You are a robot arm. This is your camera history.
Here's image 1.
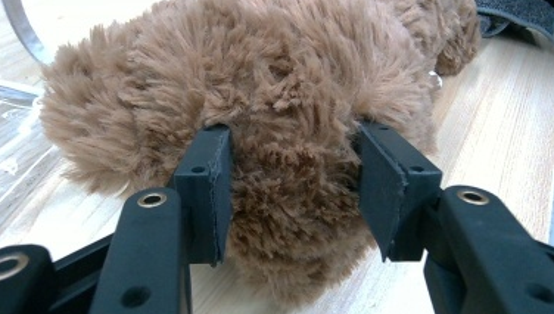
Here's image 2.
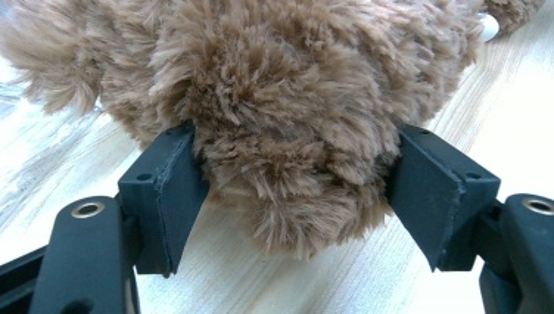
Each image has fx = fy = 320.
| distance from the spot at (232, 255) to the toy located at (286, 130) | 8.0 cm |
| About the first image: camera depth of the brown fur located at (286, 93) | 10.0 cm |
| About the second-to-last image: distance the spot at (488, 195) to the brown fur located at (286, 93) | 6.0 cm |
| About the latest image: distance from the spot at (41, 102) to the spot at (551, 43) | 34.2 cm |
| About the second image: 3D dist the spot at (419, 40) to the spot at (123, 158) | 15.7 cm |
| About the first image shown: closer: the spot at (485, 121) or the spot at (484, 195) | The spot at (484, 195) |
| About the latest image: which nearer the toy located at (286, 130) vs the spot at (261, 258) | The toy located at (286, 130) |
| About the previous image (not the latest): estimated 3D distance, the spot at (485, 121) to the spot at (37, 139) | 32.9 cm |
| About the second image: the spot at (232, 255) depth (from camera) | 14.6 cm |
